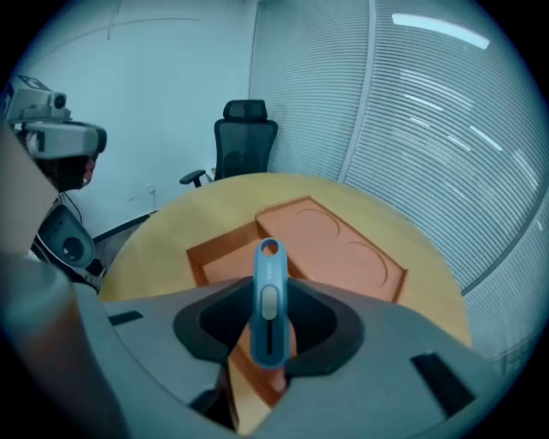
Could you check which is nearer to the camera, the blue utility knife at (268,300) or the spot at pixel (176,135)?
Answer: the blue utility knife at (268,300)
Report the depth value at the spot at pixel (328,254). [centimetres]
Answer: 18 cm
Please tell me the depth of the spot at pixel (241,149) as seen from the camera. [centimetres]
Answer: 96 cm
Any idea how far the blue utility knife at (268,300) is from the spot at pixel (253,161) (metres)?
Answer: 1.06 m
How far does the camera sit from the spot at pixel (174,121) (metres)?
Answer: 0.91 m
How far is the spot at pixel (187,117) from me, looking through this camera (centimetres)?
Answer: 97 cm
